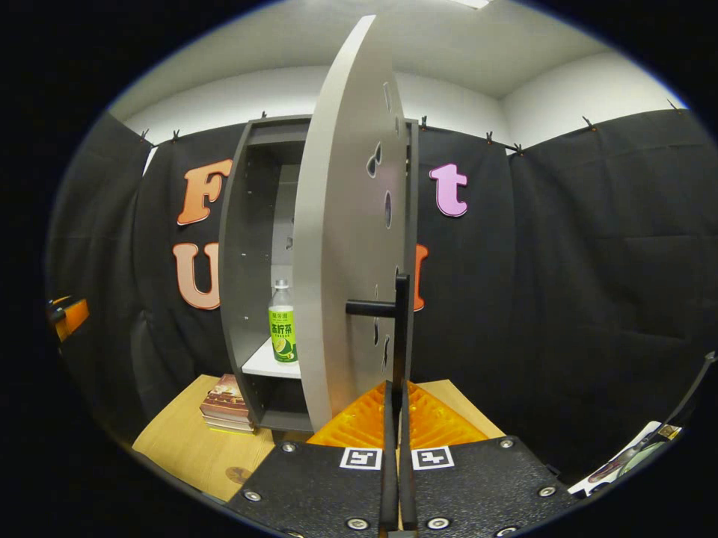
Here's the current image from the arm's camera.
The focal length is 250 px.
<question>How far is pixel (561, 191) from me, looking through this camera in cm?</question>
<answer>74.7 cm from the camera.</answer>
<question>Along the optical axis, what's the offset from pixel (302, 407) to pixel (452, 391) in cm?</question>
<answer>My estimate is 22.8 cm.</answer>
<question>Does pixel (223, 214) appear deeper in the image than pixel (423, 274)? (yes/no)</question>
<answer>No</answer>
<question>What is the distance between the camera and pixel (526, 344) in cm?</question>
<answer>91.3 cm, roughly.</answer>
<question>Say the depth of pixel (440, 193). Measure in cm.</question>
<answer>99.2 cm, roughly.</answer>
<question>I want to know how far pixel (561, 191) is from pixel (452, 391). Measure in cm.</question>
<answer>My estimate is 115.2 cm.</answer>
